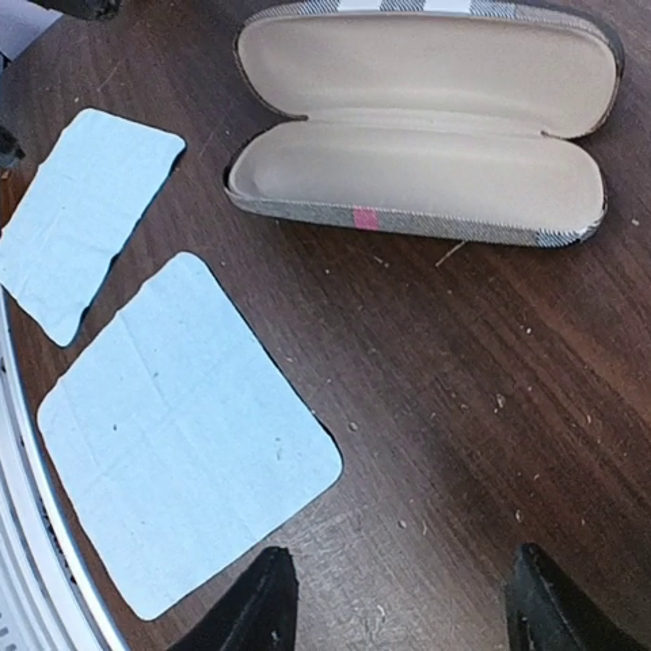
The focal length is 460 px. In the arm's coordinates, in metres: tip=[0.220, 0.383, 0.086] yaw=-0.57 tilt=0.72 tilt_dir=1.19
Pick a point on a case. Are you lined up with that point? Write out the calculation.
Case: at (438, 109)
Where the gripper would land, going straight down: (433, 521)
Gap right in the picture ~ 0.012 m
Gap up in the picture ~ 0.168 m
Picture right, in the arm's axes = (cos(yaw), sin(yaw)) = (cos(-0.57), sin(-0.57)) = (0.842, -0.540)
Picture up, in the arm's axes = (-sin(yaw), cos(yaw)) = (0.540, 0.842)
Move = gap right * picture right + gap up * picture up = 0.012 * (0.842, -0.540) + 0.168 * (0.540, 0.842) = (0.101, 0.135) m
New position = tip + move = (0.220, 0.383) + (0.101, 0.135) = (0.321, 0.518) m
Distance to move = sqrt(0.101**2 + 0.135**2) = 0.169 m
Lined up (within 0.02 m)? 0.169 >= 0.02, so no
